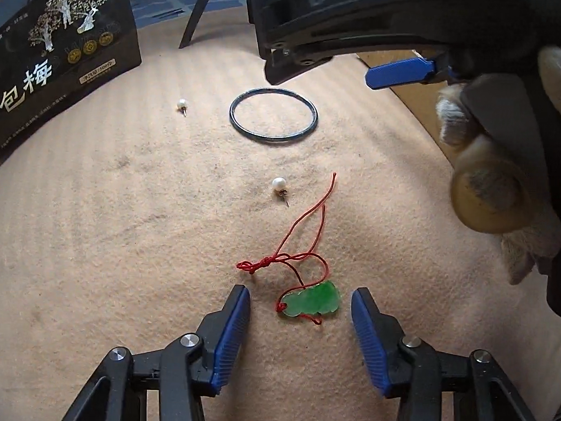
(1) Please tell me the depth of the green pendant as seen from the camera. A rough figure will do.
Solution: about 13 centimetres
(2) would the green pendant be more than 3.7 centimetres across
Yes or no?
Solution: no
